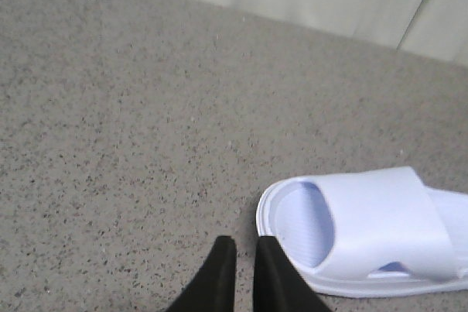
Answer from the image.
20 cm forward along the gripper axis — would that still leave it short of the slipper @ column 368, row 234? no
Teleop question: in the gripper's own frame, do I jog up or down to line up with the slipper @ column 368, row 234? down
